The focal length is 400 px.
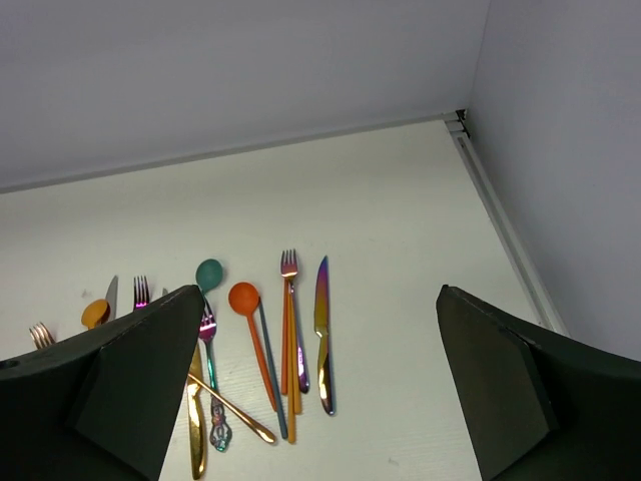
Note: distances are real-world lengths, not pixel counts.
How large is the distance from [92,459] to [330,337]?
0.435 metres

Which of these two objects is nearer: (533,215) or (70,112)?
(533,215)

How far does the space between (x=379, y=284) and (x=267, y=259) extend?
16.6cm

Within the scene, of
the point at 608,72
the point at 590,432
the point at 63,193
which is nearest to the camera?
the point at 590,432

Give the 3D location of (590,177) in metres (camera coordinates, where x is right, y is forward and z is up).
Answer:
(0.294, 0.420, 0.066)

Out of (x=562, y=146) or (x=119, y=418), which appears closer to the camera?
(x=119, y=418)

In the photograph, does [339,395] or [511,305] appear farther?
[511,305]

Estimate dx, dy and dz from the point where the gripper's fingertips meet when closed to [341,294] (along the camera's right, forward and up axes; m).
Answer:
(0.032, 0.386, -0.054)

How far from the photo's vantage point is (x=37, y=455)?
0.217 feet

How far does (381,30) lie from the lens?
23.59 inches

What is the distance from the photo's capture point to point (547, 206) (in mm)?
510

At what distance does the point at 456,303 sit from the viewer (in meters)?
0.127

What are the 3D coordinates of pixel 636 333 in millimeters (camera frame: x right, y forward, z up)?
(316, 386, -93)

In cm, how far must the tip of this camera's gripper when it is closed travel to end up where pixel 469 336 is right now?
5.6

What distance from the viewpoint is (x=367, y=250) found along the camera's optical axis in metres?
0.572

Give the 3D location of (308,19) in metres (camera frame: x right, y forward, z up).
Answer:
(-0.012, 0.577, 0.323)

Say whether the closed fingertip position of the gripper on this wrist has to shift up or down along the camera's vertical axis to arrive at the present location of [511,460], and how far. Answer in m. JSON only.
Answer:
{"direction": "down", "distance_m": 0.031}

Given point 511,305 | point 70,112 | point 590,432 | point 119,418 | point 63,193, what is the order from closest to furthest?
1. point 590,432
2. point 119,418
3. point 511,305
4. point 70,112
5. point 63,193

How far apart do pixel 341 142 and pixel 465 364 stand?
627 millimetres

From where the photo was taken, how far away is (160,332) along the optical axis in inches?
4.41

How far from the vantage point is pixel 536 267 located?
1.763ft

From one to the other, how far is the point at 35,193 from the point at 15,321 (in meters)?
0.273

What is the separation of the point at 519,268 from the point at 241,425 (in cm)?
41.3

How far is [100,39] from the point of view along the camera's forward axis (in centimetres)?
56.9

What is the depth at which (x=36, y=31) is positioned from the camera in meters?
0.552

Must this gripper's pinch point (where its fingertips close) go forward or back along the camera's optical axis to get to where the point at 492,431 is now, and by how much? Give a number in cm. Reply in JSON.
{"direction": "back", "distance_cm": 4.8}

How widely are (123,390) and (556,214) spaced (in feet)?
1.752
